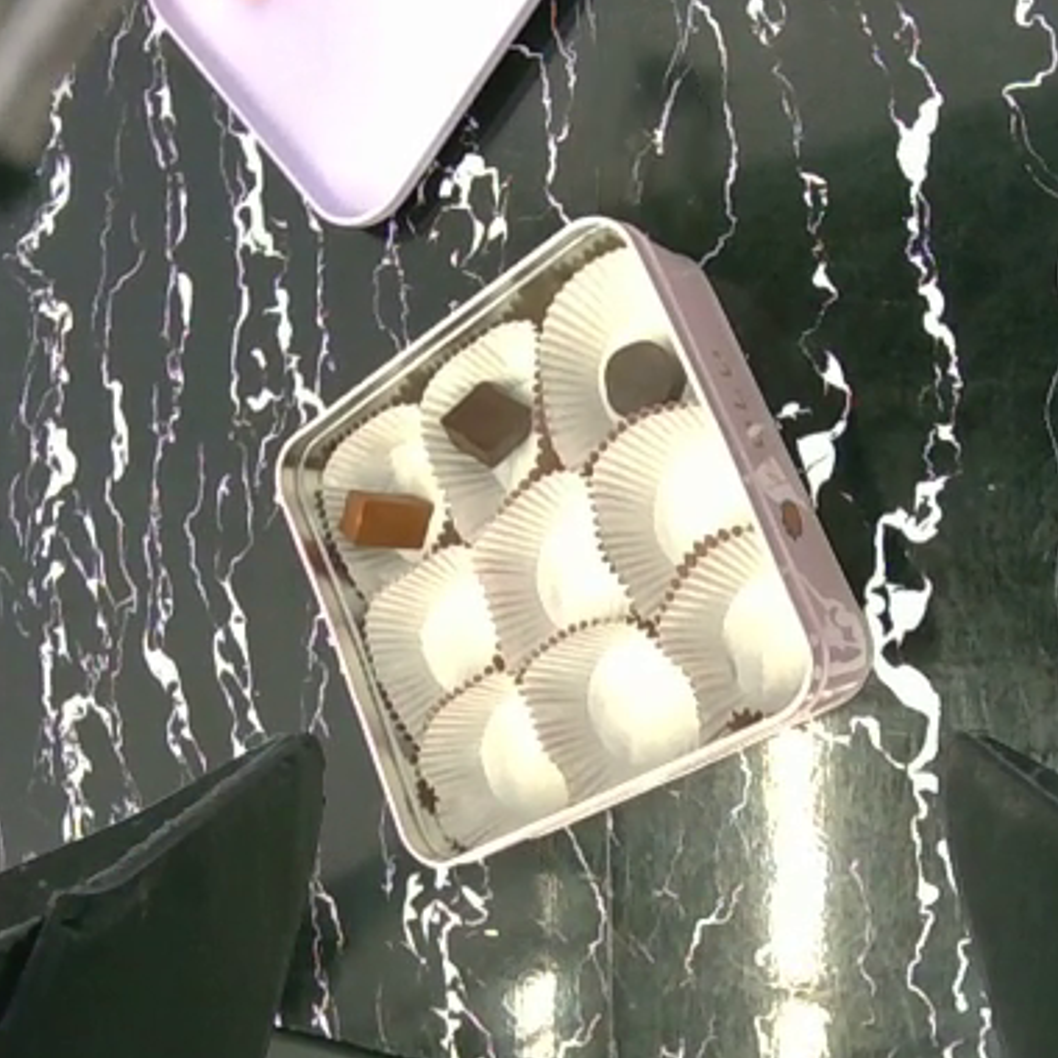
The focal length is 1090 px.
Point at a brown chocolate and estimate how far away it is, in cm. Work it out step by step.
Pixel: (491, 424)
Endpoints: (460, 452), (513, 399)
Size in pixels = √((513 - 460)² + (452 - 399)²) = 75 px
Real size ≈ 3.0 cm
Depth = focal length × real size / size in pixels = 1090 × 3.0 / 75 = 43.6 cm
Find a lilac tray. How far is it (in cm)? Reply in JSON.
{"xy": [360, 62], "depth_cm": 48.0}
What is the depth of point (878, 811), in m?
0.380
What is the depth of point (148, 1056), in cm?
9.7
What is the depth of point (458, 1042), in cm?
47.7
